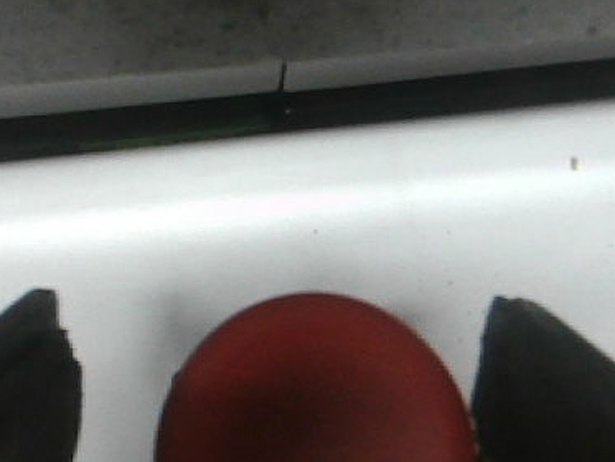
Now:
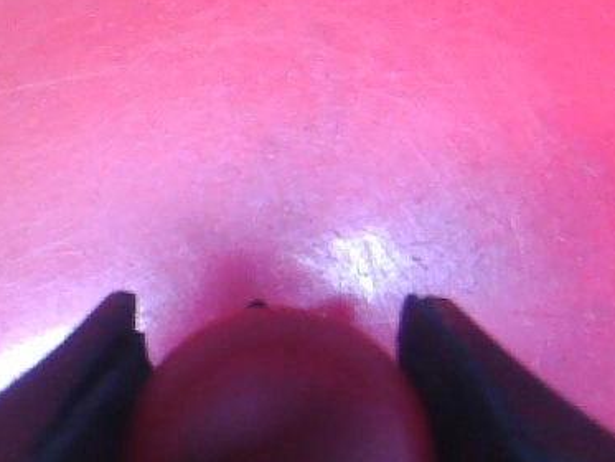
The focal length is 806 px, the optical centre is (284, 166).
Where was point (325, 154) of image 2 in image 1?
out of view
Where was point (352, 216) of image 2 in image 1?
out of view
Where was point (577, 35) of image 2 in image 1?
out of view
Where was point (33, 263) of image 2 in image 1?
out of view
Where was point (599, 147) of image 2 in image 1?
out of view
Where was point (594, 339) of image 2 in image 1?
out of view
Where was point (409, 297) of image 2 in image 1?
on the gripper
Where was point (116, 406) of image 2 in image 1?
on the gripper
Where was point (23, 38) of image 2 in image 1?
out of view
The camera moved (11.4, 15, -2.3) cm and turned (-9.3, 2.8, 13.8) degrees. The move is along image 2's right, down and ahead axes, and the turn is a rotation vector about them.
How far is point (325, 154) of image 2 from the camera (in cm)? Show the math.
Match in image 1: out of view, so can't triangulate
Estimated depth ~ 17.9 cm
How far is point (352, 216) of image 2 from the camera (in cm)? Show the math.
Match in image 1: out of view, so can't triangulate
Estimated depth ~ 17.7 cm
